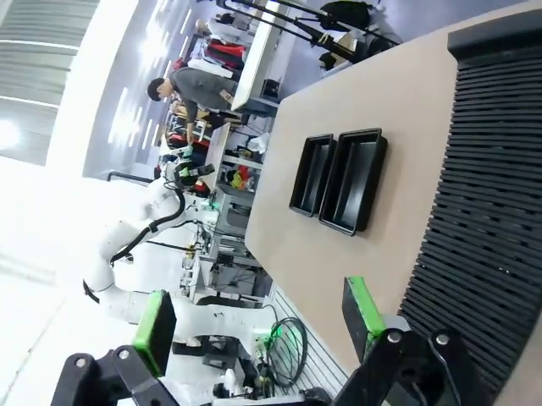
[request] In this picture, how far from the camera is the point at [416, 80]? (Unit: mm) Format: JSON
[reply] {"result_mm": 449}
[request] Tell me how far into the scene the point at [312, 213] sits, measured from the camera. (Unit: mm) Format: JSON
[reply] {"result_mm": 667}
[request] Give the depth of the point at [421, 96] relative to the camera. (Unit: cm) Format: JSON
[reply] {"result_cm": 43.3}
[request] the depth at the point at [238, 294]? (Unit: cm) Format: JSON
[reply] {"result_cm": 322.2}
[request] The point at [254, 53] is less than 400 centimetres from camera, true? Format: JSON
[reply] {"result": true}
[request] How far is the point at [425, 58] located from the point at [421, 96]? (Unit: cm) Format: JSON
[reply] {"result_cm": 7.4}
